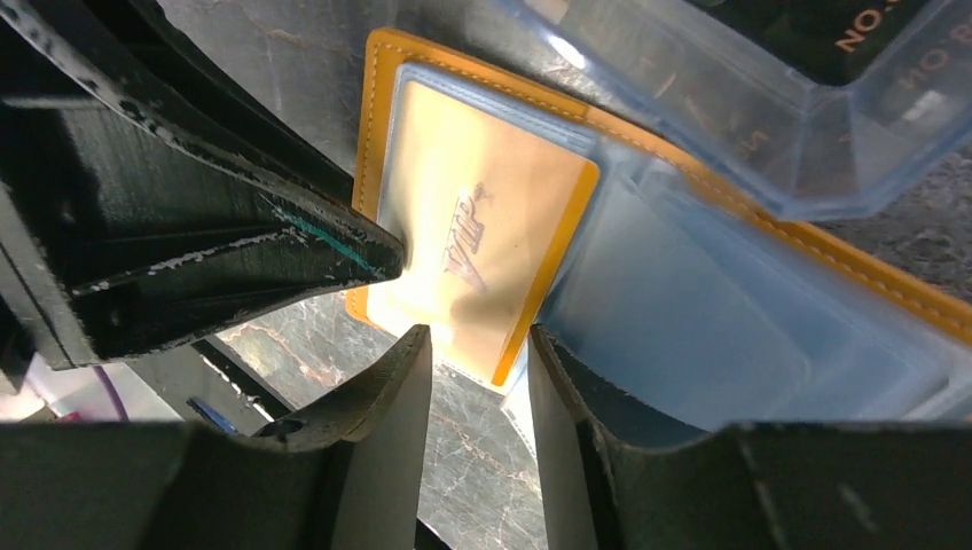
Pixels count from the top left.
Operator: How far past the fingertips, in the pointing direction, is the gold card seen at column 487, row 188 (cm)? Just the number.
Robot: 1.8
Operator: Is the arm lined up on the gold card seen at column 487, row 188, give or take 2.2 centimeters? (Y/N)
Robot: N.
